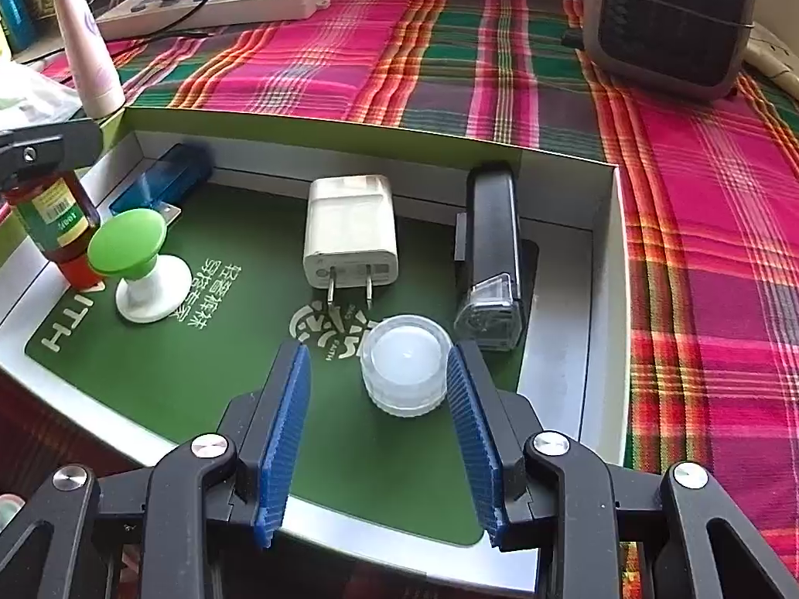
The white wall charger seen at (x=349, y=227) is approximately 3.2 centimeters in width.
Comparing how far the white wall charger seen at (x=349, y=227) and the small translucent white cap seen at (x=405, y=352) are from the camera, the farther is the white wall charger.
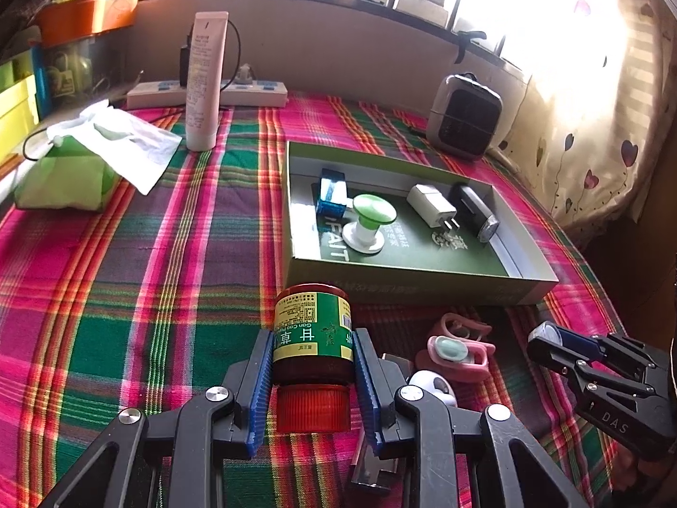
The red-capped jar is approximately 2.9 centimeters in width.
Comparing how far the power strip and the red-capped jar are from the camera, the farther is the power strip.
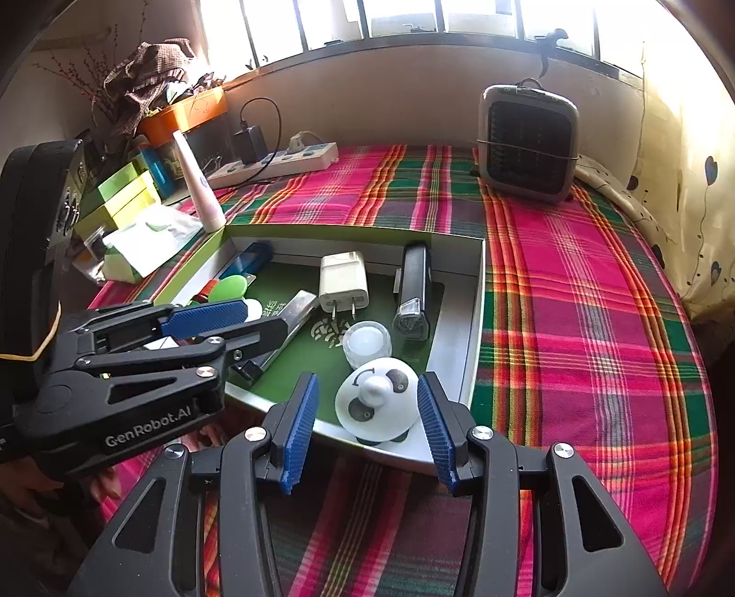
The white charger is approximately 3.2 centimeters in width.
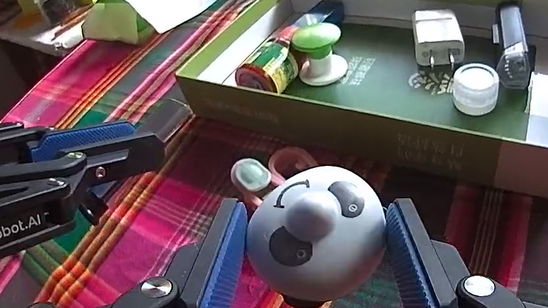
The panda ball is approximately 4.4 centimeters in width.
